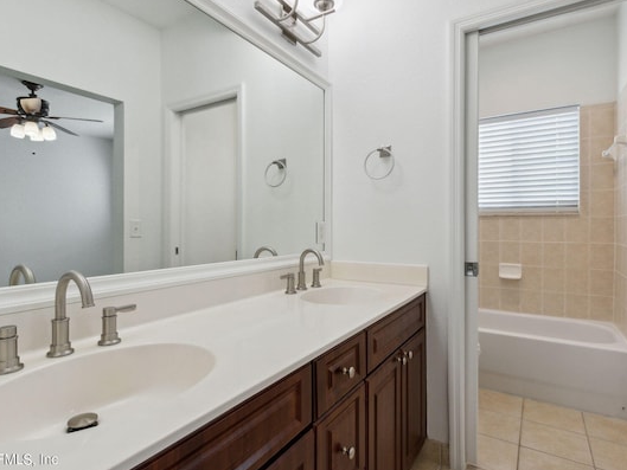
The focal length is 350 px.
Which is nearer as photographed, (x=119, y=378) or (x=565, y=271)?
(x=119, y=378)

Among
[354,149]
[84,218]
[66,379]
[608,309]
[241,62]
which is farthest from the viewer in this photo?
[608,309]

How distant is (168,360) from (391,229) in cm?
127

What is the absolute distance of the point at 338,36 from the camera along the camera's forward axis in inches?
78.2

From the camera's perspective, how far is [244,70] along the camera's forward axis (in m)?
1.50

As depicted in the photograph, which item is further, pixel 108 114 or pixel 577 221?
pixel 577 221

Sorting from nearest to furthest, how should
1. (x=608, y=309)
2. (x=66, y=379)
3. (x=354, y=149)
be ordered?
(x=66, y=379), (x=354, y=149), (x=608, y=309)

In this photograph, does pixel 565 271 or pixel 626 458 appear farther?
pixel 565 271

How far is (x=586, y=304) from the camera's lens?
2648 mm

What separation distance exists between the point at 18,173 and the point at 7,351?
424 mm

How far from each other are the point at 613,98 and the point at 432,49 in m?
1.75

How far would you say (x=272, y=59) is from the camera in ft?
5.42

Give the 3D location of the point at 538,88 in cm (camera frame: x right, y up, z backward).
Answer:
(176, 115, -275)

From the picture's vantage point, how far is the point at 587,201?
2.62 m

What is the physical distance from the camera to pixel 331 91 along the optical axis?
2.01 metres

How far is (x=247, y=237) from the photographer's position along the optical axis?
5.15ft

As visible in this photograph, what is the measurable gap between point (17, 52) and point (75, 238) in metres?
0.48

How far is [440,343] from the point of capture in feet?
5.65

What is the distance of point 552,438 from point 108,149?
96.5 inches

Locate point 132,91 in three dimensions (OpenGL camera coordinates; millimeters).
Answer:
(-586, 463, -1118)

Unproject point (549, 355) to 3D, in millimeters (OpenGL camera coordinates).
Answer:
(1489, -763, -2251)

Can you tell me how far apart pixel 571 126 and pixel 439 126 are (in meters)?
1.67

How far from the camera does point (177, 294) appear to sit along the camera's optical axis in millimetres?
1182
